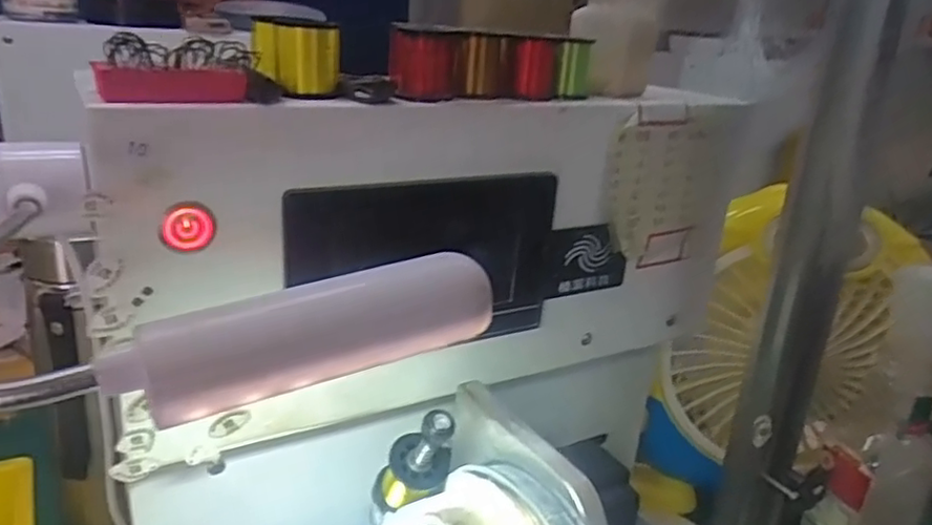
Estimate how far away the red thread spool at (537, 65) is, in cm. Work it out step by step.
Opposite edges: (537, 38), (533, 100)
Real span ≈ 3.1 cm
Apparent span = √((537 − 533)² + (100 − 38)²) = 62 px
Focal length ≈ 680 px
Depth = focal length × real span ÷ apparent span = 680 × 3.1 ÷ 62 = 34.0 cm
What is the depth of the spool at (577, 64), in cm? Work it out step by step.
Opposite edges: (578, 38), (571, 99)
Real span ≈ 3.2 cm
Apparent span = √((578 − 571)² + (99 − 38)²) = 61 px
Depth = focal length × real span ÷ apparent span = 680 × 3.2 ÷ 61 = 35.7 cm
